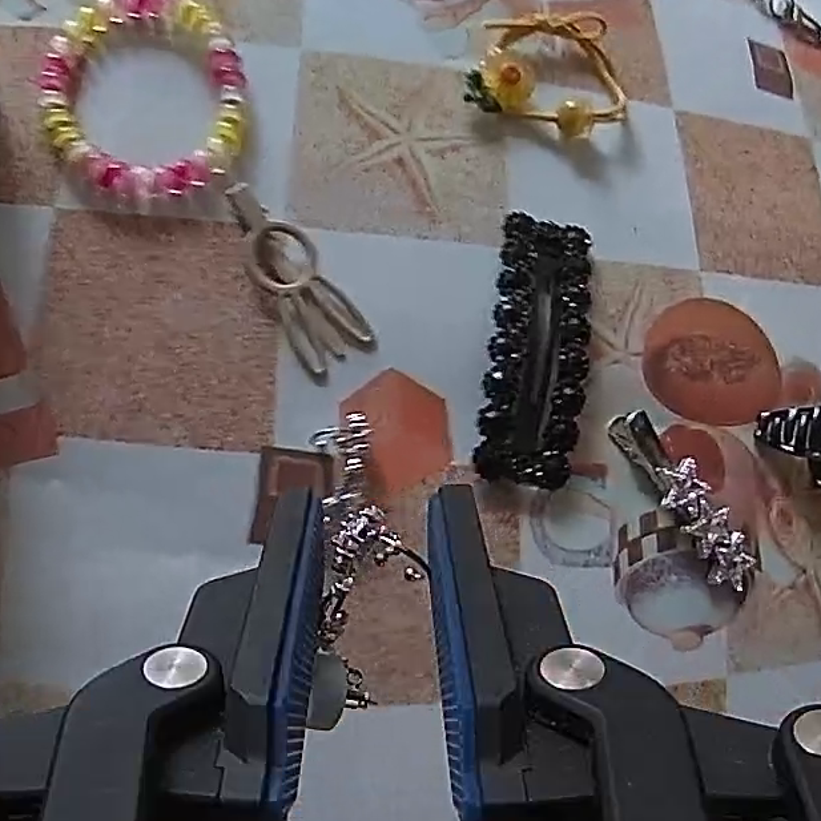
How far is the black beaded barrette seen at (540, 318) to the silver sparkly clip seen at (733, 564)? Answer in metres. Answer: I'd say 0.093m.
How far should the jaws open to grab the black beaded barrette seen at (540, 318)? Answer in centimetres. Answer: Around 2.9cm, I'd say.
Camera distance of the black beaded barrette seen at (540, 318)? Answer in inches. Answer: It's 8.9in away.
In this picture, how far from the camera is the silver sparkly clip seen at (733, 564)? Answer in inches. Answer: Around 8.4in.
